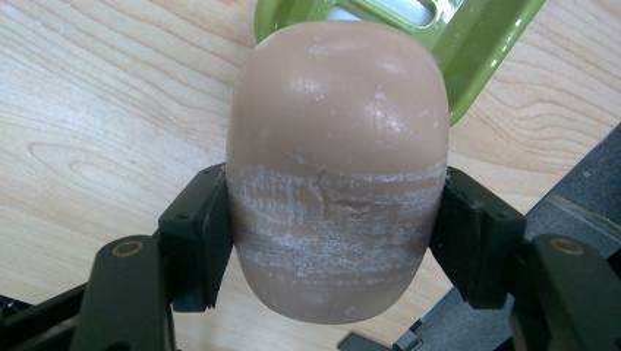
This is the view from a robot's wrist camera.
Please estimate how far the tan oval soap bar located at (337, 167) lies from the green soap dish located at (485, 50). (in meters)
0.092 metres.

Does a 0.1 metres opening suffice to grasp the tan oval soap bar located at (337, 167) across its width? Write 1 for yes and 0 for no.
1

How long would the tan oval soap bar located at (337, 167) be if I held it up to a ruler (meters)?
0.076 metres.

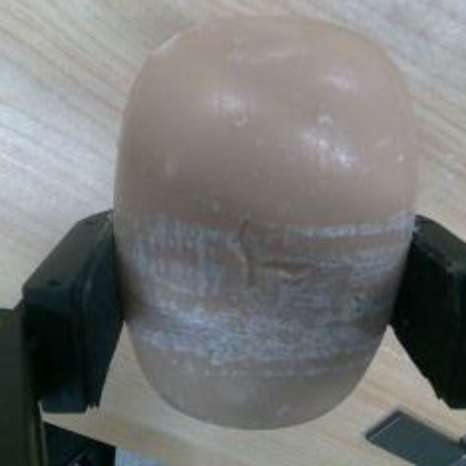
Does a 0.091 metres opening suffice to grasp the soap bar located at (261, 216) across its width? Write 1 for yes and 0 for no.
1

